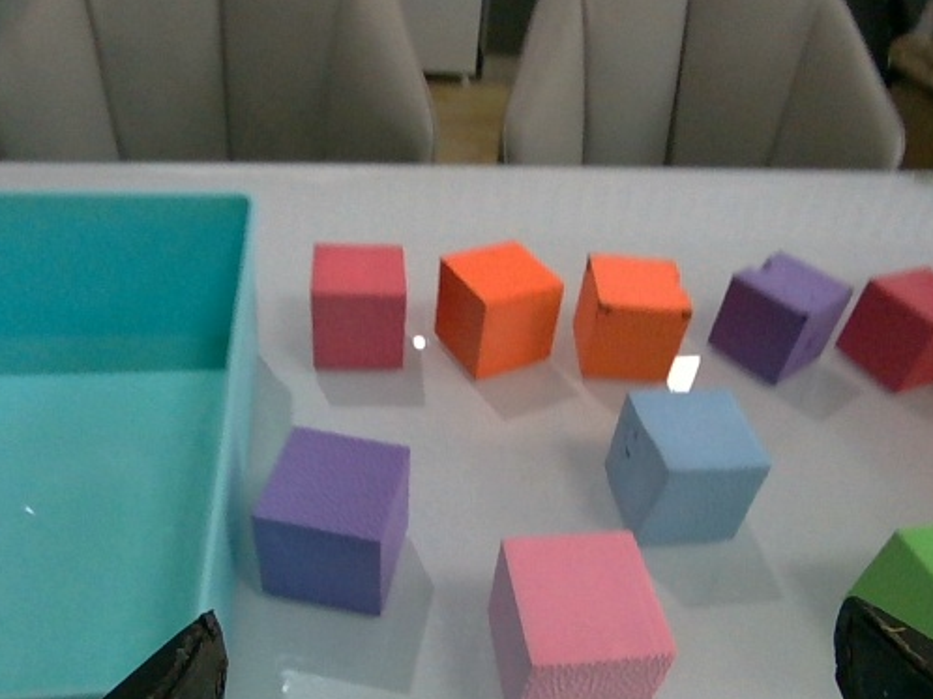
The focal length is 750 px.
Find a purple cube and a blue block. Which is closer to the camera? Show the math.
Purple cube: pixel (330, 518), depth ≈ 32.2 cm
Blue block: pixel (688, 461), depth ≈ 36.5 cm
Depths: 32.2 < 36.5
Closer to the camera: purple cube
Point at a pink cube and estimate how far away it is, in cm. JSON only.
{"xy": [579, 630], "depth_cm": 29.1}
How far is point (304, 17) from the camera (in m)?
0.801
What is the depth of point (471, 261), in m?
0.482
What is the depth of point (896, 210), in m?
0.740
